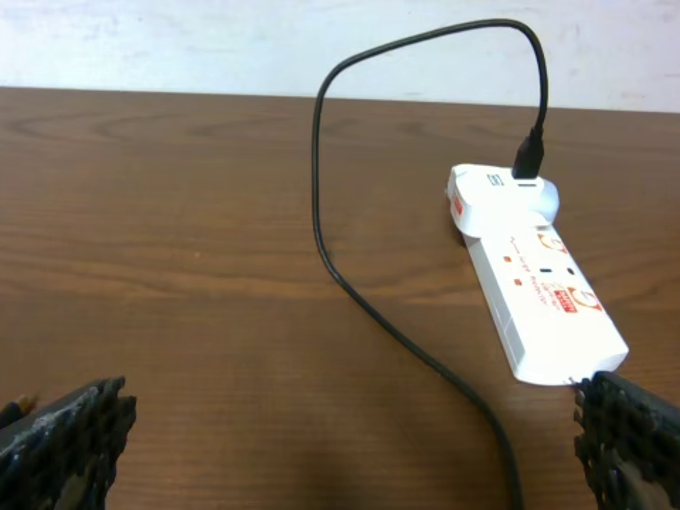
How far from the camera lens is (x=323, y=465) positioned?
0.212 m

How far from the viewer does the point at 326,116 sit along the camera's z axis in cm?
51.7

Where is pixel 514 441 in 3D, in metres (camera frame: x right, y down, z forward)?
(0.085, 0.090, 0.221)

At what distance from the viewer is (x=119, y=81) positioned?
1.814 ft

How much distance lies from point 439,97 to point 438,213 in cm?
25.8

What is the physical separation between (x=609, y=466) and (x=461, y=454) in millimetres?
144

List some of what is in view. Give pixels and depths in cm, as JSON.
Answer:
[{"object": "socket", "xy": [537, 306], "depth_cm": 25.6}, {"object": "charger", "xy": [315, 213], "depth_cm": 35.6}, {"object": "black plug", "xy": [531, 153], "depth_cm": 30.4}]

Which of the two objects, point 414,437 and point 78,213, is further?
point 78,213

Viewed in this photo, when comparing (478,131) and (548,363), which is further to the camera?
(478,131)

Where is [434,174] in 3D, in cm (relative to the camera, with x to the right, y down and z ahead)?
(8.6, -7.3, 41.9)

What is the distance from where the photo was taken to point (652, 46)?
527mm

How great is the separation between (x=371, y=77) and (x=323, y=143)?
0.470 ft

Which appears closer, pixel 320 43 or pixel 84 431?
pixel 84 431

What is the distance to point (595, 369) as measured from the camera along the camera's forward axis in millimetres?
237

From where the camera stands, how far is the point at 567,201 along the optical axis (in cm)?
40.4

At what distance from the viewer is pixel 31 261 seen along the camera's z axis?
32.1 cm

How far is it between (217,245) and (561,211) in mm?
286

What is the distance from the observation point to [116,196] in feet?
1.270
